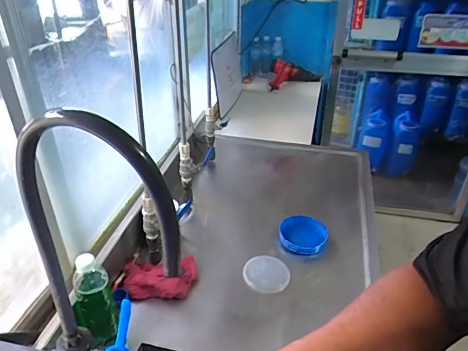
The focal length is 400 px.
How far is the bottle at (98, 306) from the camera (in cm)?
73.9
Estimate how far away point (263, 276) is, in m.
0.927
